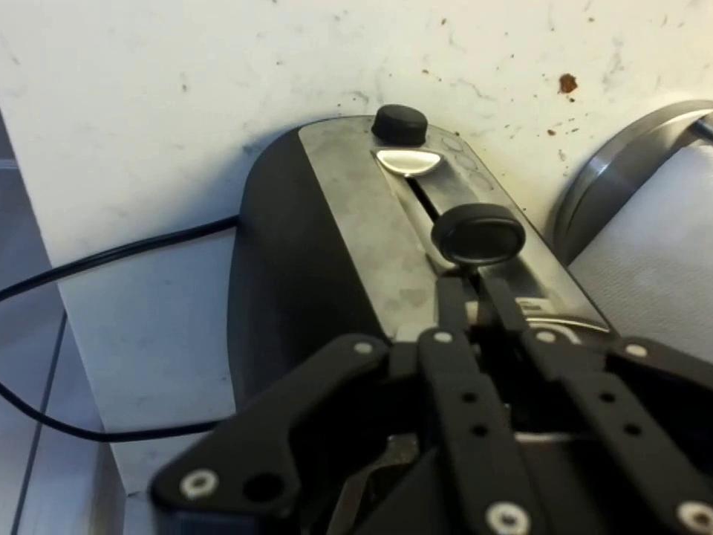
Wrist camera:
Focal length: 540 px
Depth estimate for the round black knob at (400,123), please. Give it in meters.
roughly 0.279 meters
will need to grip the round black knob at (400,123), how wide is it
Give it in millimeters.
roughly 27 millimeters
